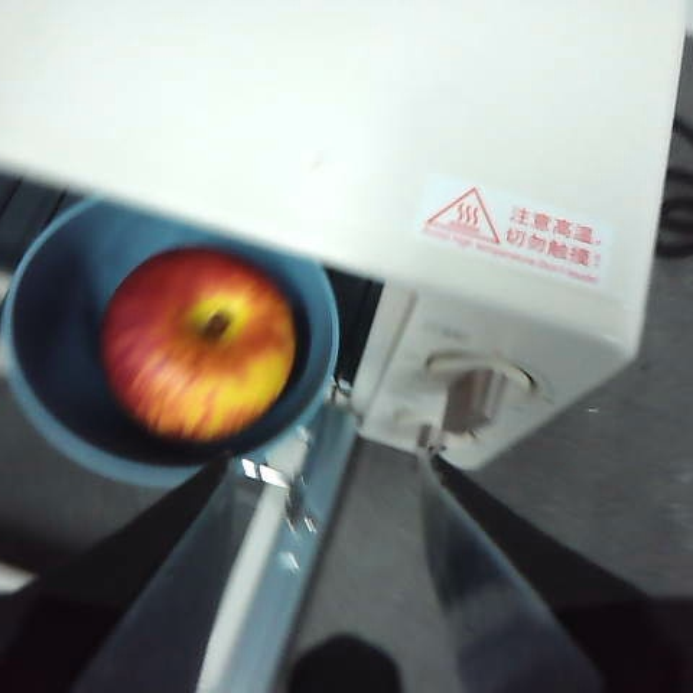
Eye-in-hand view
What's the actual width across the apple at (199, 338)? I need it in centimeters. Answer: 6.9 centimeters
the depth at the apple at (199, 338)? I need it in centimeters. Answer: 22.8 centimeters
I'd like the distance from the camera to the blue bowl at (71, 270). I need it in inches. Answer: 10.1 inches
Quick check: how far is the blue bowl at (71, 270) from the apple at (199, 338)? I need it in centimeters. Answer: 6.9 centimeters
